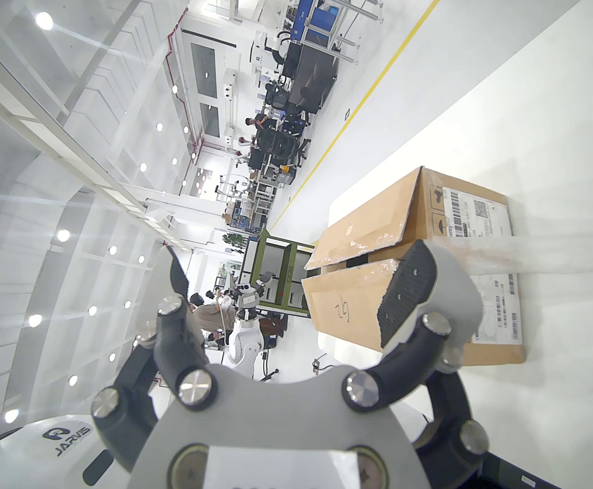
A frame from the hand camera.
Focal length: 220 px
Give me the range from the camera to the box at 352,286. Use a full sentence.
The camera's distance to the box at 352,286 comes out to 33.8 centimeters.
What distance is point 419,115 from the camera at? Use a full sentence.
Seen from the camera, point 419,115 lies at a depth of 142.6 centimeters.
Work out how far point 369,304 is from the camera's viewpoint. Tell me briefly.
The distance between the lens and point 369,304 is 30.1 centimeters.
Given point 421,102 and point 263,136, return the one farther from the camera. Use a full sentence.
Looking at point 421,102 and point 263,136, the one further back is point 263,136.
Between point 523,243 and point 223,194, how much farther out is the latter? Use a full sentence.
The depth of point 223,194 exceeds that of point 523,243 by 589.2 centimeters.
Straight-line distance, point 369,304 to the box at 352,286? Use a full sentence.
Measured in 3D, the distance from point 369,304 to the box at 352,286 is 4.3 centimeters.
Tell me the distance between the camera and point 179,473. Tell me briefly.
Along the camera's viewing axis, point 179,473 is 4.4 centimeters out.
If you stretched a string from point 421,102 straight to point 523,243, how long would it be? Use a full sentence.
In the real scene, point 421,102 and point 523,243 are separated by 160.2 centimeters, point to point.
